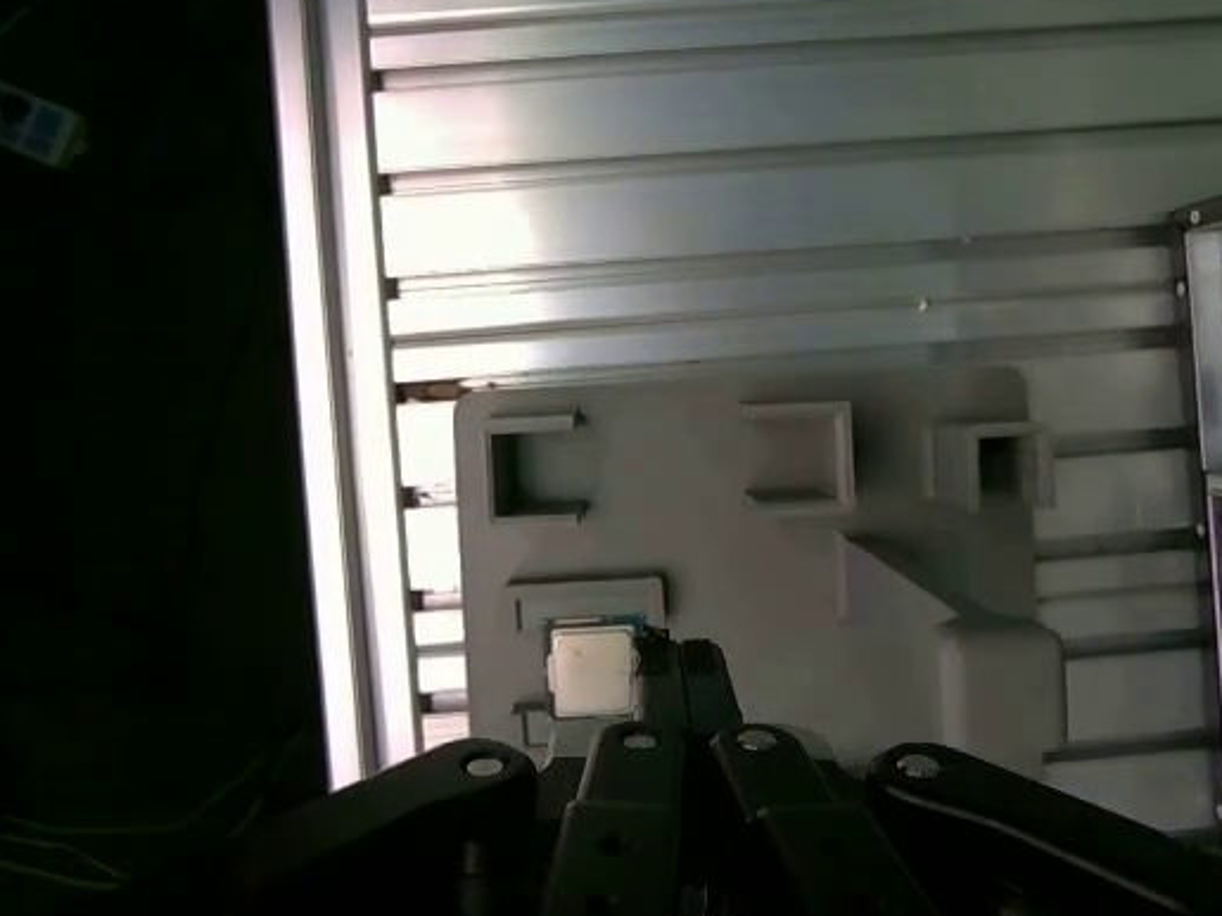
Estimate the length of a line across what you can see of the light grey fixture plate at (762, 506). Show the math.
True size ≈ 21.8 cm
Edges: (465, 589), (1034, 565)
Size in pixels = √((1034 − 465)² + (589 − 565)²) = 570 px
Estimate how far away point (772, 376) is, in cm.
35.9
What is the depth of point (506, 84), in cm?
35.9
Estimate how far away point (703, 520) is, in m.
0.356
